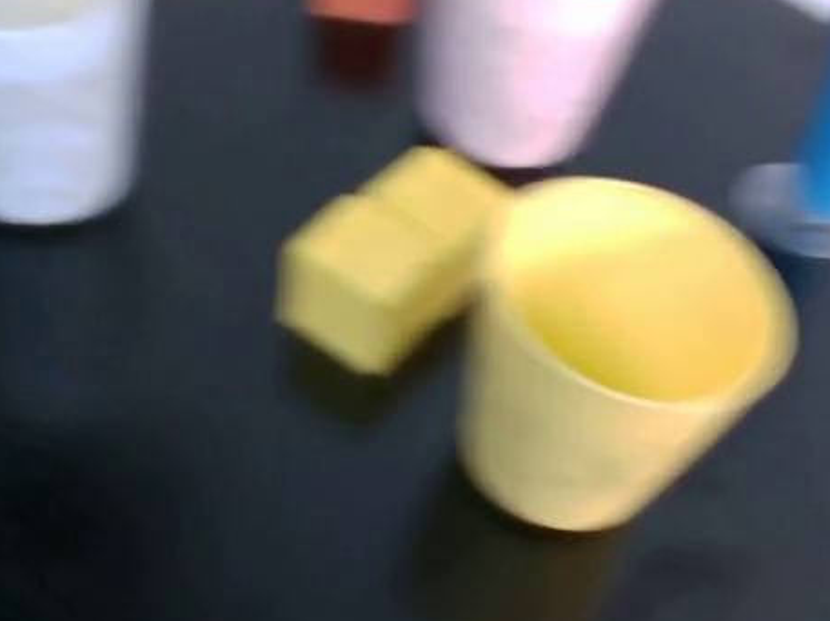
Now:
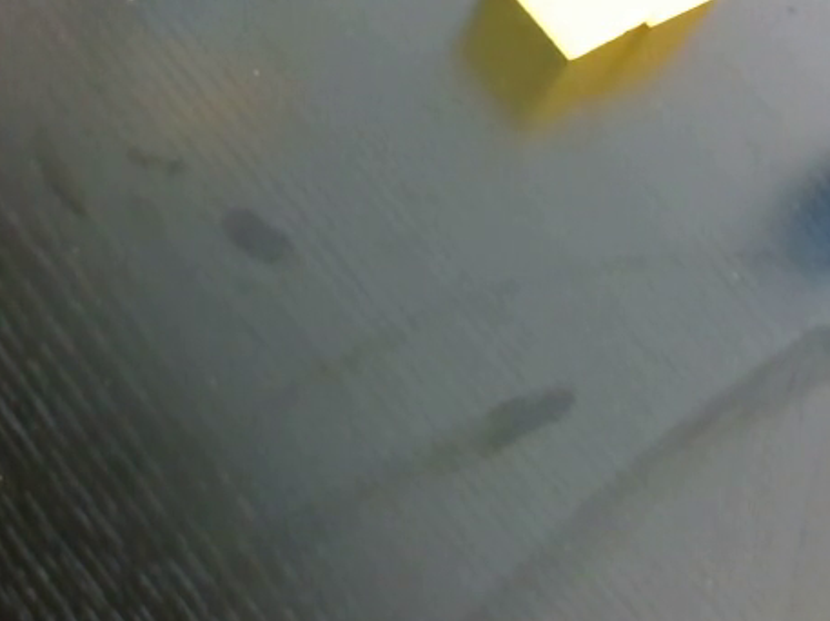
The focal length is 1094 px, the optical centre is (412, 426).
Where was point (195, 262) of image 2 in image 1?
out of view
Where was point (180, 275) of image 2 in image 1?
out of view
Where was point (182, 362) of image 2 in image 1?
out of view
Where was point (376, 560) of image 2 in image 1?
out of view
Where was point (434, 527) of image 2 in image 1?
out of view
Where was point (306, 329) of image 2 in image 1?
out of view
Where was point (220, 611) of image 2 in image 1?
out of view
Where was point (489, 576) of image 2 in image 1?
out of view
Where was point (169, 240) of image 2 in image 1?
out of view
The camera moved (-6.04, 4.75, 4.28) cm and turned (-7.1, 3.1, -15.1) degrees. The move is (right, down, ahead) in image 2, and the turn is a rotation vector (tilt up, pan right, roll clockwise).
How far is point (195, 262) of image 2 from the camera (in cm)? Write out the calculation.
Same point in image 1: out of view, so can't triangulate
Depth by eye ≈ 26.1 cm
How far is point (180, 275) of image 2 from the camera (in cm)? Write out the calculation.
Same point in image 1: out of view, so can't triangulate
Depth by eye ≈ 25.8 cm
